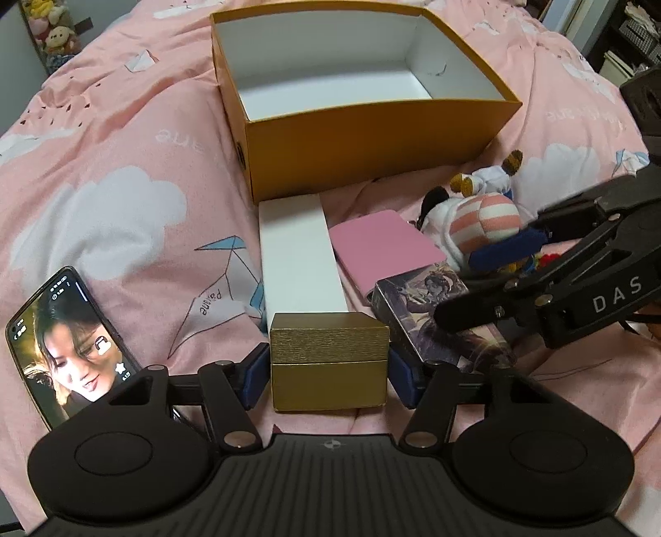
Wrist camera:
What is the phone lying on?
A pink patterned bed cover
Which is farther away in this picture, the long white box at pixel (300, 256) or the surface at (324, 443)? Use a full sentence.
Of the long white box at pixel (300, 256) and the surface at (324, 443), the more remote from the camera is the long white box at pixel (300, 256).
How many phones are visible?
One
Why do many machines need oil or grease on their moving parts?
It reduces friction and wear between the parts.
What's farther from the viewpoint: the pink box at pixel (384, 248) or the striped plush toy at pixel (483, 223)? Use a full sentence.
Comparing the striped plush toy at pixel (483, 223) and the pink box at pixel (384, 248), the more distant object is the pink box.
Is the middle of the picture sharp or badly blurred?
Fairly sharp
